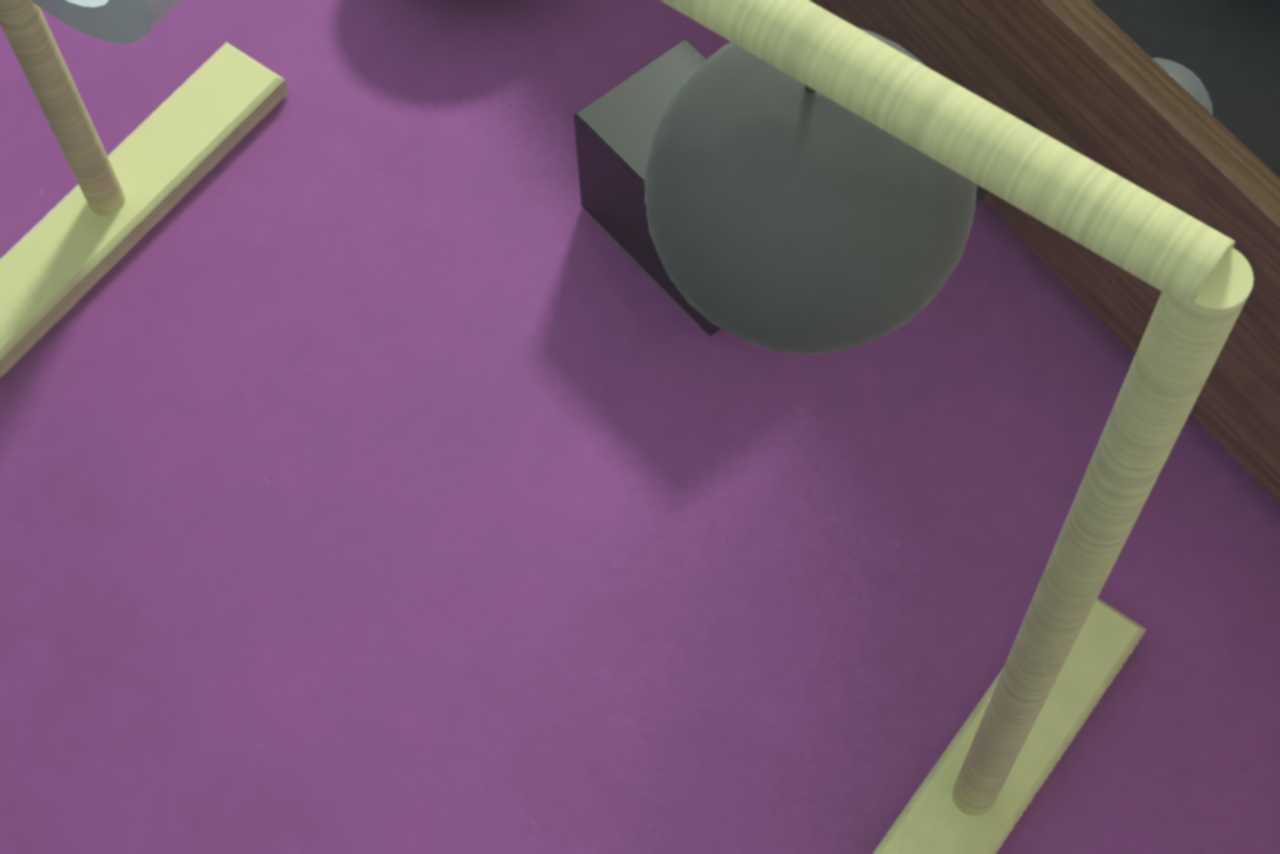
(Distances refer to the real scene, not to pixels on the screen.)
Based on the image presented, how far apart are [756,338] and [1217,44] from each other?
40.9cm

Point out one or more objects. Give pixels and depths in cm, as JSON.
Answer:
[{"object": "ball", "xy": [797, 210], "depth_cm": 36.3}]

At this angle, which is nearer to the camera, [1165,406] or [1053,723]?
[1165,406]

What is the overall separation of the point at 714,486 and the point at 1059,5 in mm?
194

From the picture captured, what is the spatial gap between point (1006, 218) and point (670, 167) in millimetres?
339

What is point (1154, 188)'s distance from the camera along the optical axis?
1.975ft

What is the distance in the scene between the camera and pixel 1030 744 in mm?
612

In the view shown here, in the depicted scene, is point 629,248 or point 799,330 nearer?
point 799,330

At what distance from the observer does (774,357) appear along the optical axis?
69.0 cm

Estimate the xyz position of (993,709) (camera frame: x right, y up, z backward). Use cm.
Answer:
(9.5, -7.6, -52.6)

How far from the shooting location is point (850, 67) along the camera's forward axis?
1.133 feet

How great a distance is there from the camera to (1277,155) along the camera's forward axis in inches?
27.73

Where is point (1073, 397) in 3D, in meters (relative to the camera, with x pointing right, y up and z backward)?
(0.151, 0.010, -0.680)

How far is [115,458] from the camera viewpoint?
0.677 metres

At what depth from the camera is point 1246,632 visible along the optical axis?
2.099ft

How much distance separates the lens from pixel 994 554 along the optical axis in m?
0.654

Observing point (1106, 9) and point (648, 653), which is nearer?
point (648, 653)

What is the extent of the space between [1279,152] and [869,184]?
1.291ft
